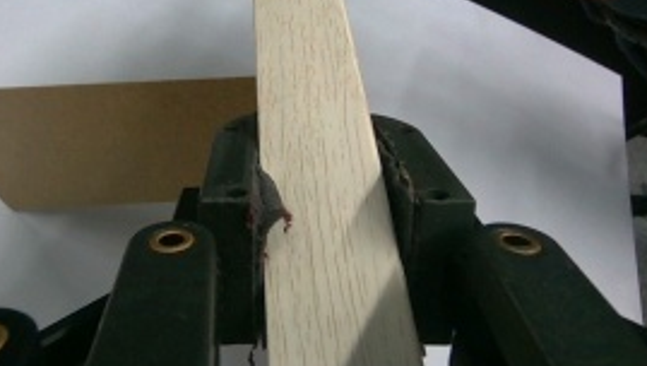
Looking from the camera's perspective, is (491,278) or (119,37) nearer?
(491,278)

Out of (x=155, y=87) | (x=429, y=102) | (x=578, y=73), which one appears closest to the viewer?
(x=155, y=87)

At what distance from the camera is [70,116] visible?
0.215 m

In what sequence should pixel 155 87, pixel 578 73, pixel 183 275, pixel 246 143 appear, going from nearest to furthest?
pixel 183 275, pixel 246 143, pixel 155 87, pixel 578 73

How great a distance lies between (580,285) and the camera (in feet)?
0.222

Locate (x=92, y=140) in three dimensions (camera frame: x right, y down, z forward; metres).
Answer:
(-0.102, -0.018, 0.220)

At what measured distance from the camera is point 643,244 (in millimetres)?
1443

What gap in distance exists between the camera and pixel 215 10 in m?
0.388

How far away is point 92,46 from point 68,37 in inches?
0.67

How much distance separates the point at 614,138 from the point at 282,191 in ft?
1.509

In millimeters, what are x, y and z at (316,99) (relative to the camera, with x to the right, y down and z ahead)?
(-2, -17, 105)

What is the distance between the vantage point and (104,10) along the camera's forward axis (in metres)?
0.348

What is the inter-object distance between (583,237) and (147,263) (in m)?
0.377

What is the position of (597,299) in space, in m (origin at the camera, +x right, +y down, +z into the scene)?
(0.031, 0.013, 0.065)

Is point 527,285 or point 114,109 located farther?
point 114,109

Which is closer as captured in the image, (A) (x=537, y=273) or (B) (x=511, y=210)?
(A) (x=537, y=273)

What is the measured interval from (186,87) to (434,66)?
11.05 inches

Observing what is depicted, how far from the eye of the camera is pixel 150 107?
0.216 meters

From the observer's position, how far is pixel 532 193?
0.392 m

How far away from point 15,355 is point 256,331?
3.8 cm

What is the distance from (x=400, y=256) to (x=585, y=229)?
1.147ft

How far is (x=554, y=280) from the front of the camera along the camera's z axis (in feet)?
0.224

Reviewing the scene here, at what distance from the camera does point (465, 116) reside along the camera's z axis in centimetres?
41.9
